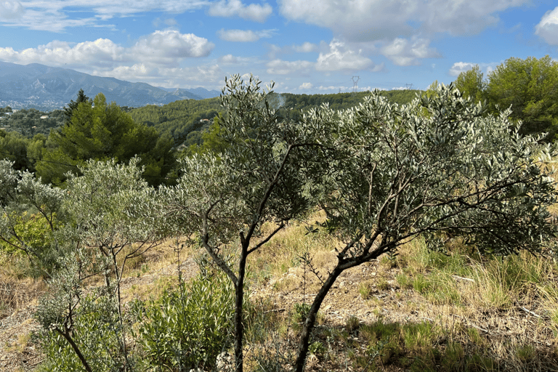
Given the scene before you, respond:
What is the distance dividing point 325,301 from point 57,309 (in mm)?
4484

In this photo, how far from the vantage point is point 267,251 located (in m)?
10.4

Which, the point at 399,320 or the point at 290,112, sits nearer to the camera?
the point at 290,112

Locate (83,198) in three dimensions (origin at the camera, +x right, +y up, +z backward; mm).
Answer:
(-6740, -438, -10516)

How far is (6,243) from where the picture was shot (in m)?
13.2

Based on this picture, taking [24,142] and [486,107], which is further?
[24,142]

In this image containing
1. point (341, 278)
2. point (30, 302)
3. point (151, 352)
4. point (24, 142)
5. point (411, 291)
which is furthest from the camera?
point (24, 142)

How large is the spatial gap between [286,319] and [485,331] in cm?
308

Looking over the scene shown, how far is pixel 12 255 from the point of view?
13320 mm

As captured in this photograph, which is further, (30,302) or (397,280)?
(30,302)

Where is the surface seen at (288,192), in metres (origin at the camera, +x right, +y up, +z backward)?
(0.11, -0.08, -3.46)

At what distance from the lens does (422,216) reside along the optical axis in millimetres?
2992

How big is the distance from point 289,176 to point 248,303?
11.6ft

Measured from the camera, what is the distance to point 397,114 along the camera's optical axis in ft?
10.5

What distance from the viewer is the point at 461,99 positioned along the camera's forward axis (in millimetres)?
2514

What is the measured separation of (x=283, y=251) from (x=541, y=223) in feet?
25.6

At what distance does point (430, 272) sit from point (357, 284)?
1.45m

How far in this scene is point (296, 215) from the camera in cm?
368

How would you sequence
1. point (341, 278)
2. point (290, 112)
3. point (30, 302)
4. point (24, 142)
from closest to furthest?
point (290, 112) → point (341, 278) → point (30, 302) → point (24, 142)

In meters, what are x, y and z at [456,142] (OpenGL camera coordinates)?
(1.46, 0.35, -2.51)

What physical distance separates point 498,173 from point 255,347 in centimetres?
406

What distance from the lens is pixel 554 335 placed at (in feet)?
13.6

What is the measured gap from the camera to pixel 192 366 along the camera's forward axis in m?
4.77
